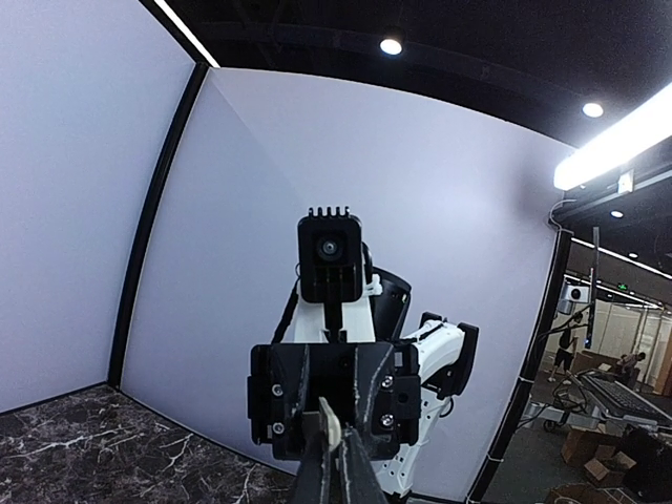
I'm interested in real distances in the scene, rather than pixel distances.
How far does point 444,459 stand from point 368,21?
2793mm

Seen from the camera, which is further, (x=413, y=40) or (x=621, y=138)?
(x=413, y=40)

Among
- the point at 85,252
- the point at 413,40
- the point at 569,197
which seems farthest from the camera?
the point at 413,40

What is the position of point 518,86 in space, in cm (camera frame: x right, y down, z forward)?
(145.4, -127.0, 227.7)

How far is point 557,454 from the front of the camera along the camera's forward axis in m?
2.814

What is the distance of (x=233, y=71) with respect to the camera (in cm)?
89.5

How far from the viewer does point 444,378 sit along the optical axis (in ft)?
1.676

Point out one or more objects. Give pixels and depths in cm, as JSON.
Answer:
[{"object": "small white back cover", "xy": [331, 428], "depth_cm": 8.5}]

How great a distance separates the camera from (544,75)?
2.100 m

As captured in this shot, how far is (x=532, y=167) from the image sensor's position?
0.730 metres

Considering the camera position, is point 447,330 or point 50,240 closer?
point 447,330

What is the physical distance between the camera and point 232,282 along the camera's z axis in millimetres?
855

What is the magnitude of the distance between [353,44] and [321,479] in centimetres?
305.2

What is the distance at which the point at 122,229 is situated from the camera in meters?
0.833

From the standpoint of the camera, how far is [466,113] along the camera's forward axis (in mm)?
767

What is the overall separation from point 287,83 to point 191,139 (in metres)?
0.301

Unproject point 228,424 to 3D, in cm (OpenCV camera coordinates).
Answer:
(-25.1, 43.5, 82.4)

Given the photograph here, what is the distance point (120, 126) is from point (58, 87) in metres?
0.212
